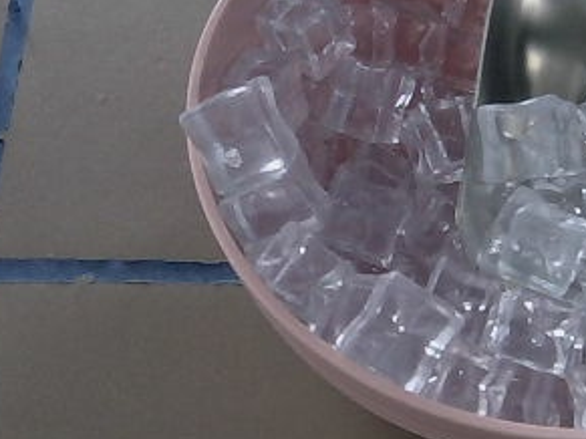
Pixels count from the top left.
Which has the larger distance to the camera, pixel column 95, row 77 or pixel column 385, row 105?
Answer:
Pixel column 95, row 77 is further.
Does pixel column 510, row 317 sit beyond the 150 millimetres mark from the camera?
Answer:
Yes.
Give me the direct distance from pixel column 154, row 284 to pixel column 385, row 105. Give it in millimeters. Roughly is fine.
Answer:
It comes to 111 millimetres.
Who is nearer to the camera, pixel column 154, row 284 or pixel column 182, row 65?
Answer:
The nearer one is pixel column 154, row 284.
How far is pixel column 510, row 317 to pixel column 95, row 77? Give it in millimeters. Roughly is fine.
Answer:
Just about 221 millimetres.
